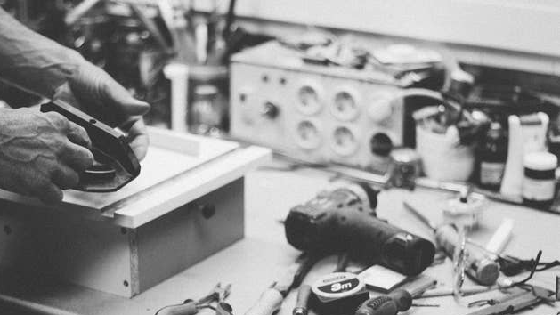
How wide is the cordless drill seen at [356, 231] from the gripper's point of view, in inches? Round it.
~4 in
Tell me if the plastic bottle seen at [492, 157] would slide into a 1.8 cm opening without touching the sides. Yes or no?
No
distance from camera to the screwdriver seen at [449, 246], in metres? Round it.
~1.68 m
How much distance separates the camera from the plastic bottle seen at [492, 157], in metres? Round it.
~1.87 m
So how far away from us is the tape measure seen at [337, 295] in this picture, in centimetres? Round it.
~151 cm
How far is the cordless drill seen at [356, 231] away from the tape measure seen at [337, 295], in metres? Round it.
~0.15 m
